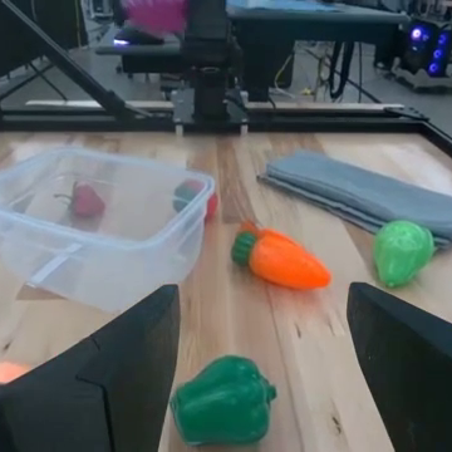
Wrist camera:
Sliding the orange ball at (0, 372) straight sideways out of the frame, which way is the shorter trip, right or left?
Left
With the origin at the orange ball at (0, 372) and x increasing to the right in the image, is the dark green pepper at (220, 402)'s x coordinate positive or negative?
Positive
